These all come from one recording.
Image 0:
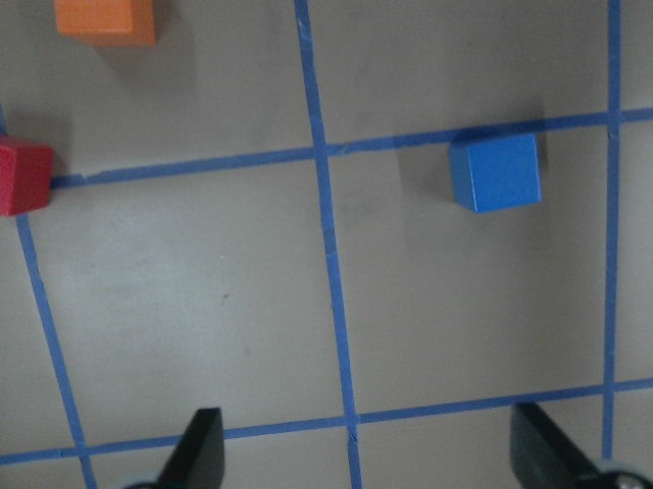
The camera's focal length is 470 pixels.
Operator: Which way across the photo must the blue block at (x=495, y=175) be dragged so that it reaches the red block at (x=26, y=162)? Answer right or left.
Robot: left
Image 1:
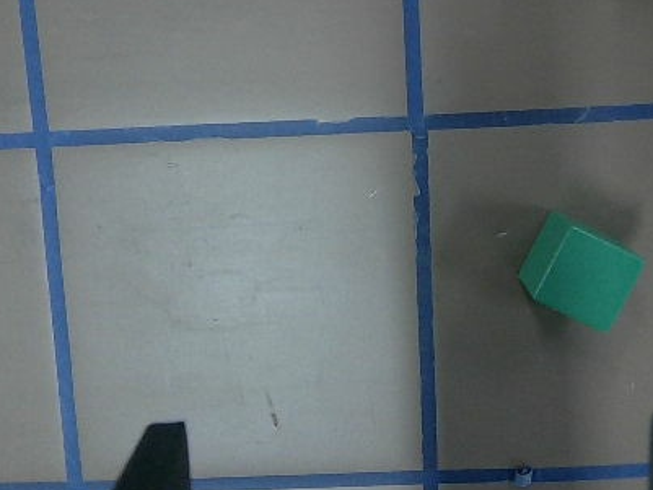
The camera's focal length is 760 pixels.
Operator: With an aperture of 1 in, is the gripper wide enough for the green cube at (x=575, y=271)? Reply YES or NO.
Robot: NO
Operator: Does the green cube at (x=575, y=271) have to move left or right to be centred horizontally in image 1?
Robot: left
